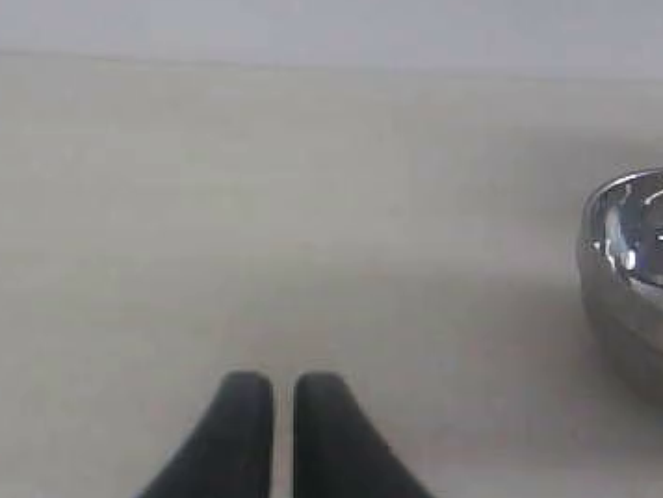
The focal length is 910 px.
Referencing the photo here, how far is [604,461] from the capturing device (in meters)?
0.364

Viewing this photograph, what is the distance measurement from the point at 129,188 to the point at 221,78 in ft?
0.567

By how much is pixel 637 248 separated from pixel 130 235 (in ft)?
0.836

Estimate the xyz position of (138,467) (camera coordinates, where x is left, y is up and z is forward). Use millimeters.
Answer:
(74, -83, 350)

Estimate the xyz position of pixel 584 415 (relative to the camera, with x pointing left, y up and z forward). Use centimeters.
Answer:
(-10.4, -6.8, 38.5)

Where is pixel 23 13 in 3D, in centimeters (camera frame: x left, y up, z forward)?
(22.7, 17.3, 66.4)

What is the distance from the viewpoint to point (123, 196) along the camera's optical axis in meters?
0.516

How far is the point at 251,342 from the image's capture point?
0.413 meters

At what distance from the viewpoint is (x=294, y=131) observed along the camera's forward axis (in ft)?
1.965

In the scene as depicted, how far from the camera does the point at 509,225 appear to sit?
1.671 ft

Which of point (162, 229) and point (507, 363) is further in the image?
point (162, 229)

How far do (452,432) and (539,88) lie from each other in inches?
15.00

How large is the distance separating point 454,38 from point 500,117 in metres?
0.084

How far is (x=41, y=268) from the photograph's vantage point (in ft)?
1.485

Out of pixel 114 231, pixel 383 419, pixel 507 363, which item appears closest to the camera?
pixel 383 419

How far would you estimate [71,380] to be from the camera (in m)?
0.388

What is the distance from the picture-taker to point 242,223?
497 mm

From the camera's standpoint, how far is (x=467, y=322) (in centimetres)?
43.1

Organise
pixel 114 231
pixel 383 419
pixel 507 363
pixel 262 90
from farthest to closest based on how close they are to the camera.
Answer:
pixel 262 90, pixel 114 231, pixel 507 363, pixel 383 419

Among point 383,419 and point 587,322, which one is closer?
point 383,419

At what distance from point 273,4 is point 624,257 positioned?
0.342 metres

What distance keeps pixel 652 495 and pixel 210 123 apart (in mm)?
364

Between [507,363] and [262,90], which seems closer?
[507,363]
